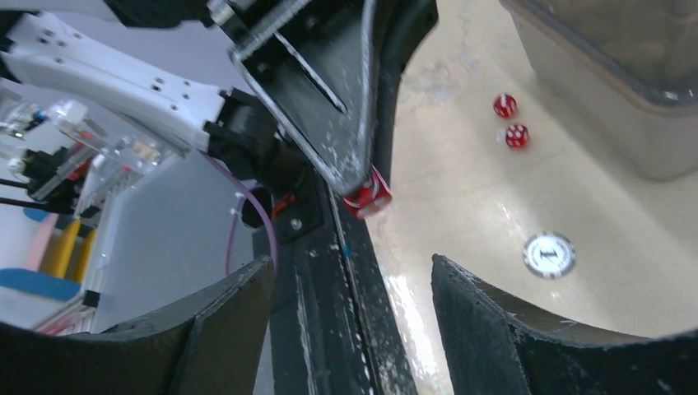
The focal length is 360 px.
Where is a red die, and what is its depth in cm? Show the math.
Location: (371, 197)
Edges: (352, 213), (384, 181)
Apparent size = sqrt((384 - 352)^2 + (213 - 181)^2) = 45 px
Real size ≈ 1.9 cm
Depth = focal length * real size / apparent size = 360 * 1.9 / 45 = 15.2 cm
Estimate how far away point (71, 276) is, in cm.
225.0
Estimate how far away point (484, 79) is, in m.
0.428
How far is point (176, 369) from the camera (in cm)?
6.7
